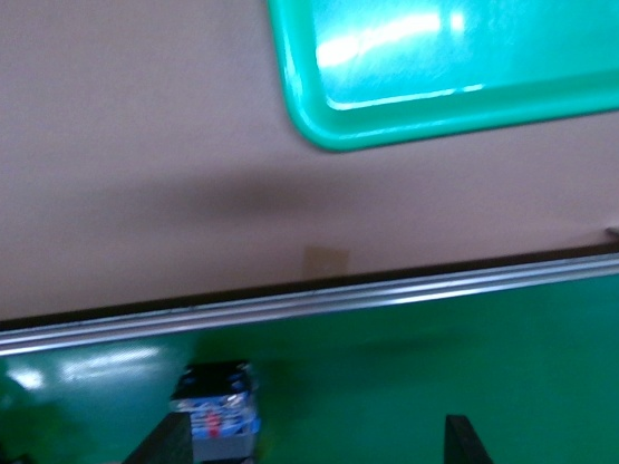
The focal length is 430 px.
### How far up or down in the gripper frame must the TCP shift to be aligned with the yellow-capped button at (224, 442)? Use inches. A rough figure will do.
1 inch down

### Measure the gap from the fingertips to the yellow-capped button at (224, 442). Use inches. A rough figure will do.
approximately 3 inches

